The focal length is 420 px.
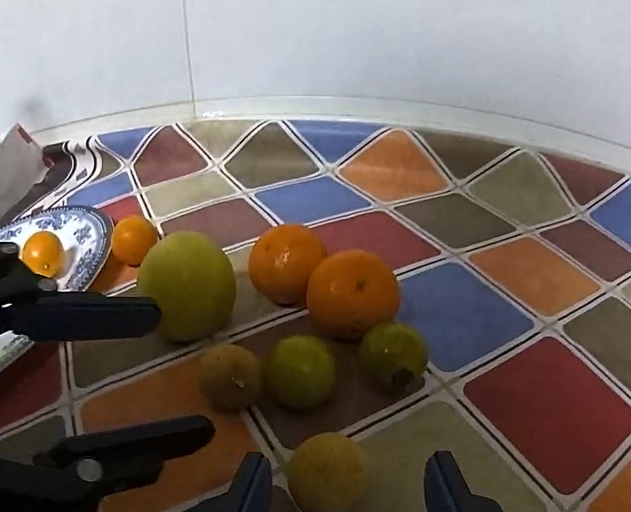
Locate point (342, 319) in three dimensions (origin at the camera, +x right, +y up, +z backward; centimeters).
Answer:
(1.1, -2.7, -17.8)

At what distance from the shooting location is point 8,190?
38.3 centimetres

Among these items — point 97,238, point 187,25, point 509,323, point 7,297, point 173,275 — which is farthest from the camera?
point 187,25

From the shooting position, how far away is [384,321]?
18.0 centimetres

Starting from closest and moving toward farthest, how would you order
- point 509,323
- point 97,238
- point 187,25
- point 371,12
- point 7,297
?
point 7,297, point 509,323, point 97,238, point 371,12, point 187,25

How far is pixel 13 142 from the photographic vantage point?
381 mm

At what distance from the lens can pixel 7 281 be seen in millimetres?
123

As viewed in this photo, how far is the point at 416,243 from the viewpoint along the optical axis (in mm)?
267

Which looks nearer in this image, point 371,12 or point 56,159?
point 371,12

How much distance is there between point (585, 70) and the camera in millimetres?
297

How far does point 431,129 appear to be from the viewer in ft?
1.140

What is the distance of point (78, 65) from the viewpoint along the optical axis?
0.394m

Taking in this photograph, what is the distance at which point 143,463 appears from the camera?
0.107 metres

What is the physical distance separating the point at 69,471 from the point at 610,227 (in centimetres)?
38.9

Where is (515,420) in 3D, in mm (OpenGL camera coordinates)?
(85, -67, -152)

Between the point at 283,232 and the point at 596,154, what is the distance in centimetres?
31.0

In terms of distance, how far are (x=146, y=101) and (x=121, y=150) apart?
0.193ft

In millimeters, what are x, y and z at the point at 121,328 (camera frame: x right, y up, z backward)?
(-75, -25, -149)

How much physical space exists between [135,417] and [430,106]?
337 millimetres

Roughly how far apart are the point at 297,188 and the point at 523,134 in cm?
20.8

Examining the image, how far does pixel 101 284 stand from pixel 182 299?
0.100m

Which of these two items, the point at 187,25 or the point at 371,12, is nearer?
the point at 371,12

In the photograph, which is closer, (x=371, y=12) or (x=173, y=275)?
(x=173, y=275)
